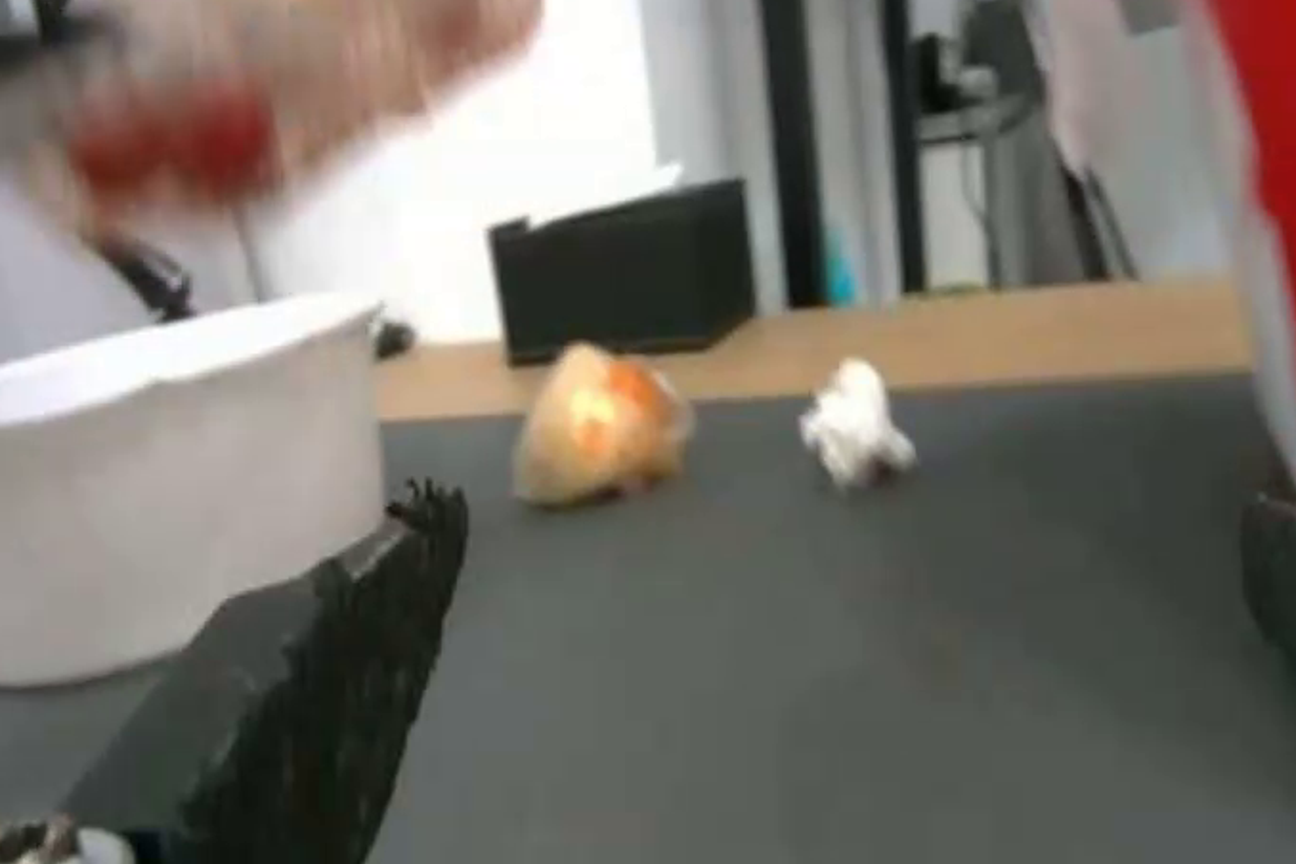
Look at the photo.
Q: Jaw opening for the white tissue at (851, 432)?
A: For the white tissue at (851, 432), the width is 4.2 cm.
